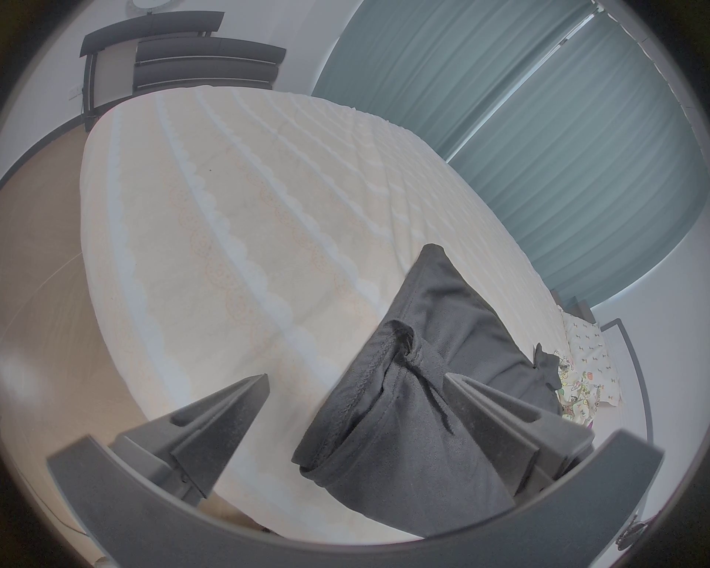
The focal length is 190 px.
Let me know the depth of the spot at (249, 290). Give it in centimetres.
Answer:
around 12.1 centimetres
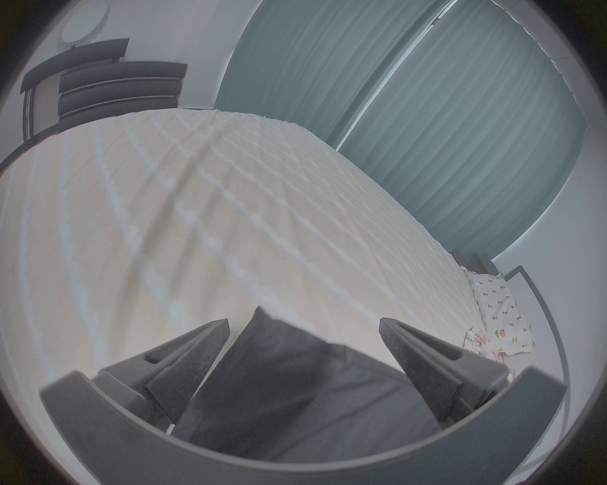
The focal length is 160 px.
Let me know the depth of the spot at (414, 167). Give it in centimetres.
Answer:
around 104.8 centimetres
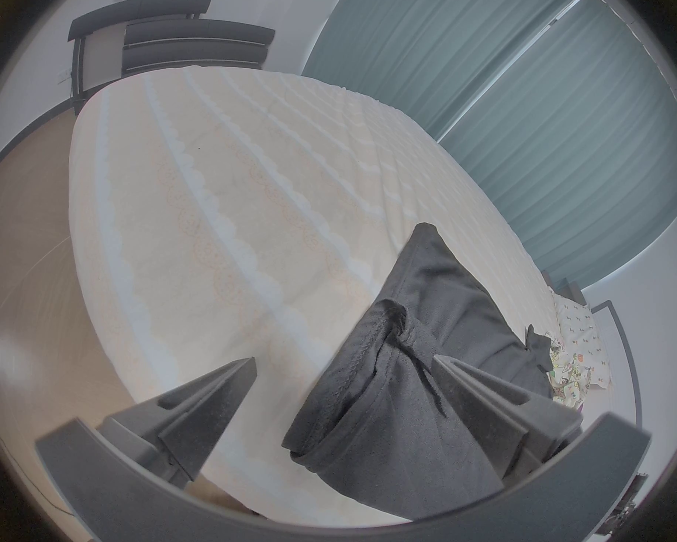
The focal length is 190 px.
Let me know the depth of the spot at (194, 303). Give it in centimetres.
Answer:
around 9.7 centimetres
